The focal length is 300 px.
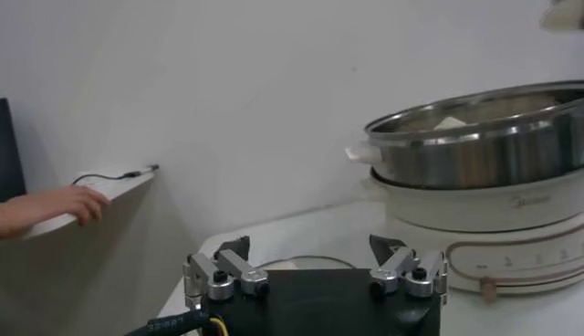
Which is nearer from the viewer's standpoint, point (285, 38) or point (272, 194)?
point (285, 38)

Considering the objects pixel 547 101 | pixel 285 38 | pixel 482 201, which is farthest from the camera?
pixel 285 38

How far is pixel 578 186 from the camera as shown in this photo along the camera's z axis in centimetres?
31.1

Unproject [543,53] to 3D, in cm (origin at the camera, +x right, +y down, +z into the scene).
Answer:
(58.4, -27.7, 69.3)

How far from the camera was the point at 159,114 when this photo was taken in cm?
76.7

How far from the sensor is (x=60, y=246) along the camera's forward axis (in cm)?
87.0

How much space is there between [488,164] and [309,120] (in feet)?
1.584

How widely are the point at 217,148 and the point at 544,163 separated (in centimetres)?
65.9

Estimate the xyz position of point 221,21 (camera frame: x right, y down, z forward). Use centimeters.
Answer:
(-16.7, -35.6, 70.6)

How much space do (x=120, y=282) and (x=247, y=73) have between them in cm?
71.4

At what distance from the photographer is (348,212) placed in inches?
29.09

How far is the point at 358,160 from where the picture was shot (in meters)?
0.436

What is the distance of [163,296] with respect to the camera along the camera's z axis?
89.6cm

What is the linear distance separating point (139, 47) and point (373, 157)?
0.640m

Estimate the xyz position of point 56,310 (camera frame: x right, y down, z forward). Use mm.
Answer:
(-731, 426, 923)

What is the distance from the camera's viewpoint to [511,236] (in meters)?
0.329

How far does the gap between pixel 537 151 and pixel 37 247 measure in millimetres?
1169

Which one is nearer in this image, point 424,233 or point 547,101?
point 424,233

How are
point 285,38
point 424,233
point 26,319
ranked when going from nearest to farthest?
point 424,233 → point 285,38 → point 26,319

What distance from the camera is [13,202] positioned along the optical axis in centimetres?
45.9

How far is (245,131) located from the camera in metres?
0.767

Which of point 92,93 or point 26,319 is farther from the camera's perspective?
point 26,319

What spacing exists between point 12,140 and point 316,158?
0.767 metres
